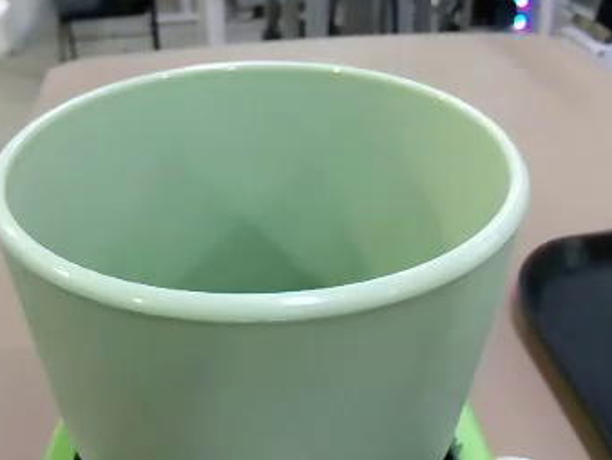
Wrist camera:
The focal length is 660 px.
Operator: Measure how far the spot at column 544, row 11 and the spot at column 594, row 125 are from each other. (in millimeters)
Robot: About 1856 mm.
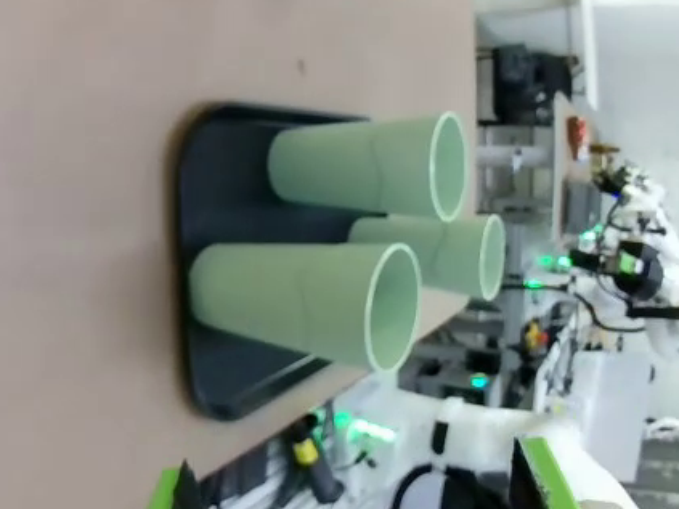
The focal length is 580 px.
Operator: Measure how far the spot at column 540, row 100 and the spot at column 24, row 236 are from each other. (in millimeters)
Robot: About 3072 mm.
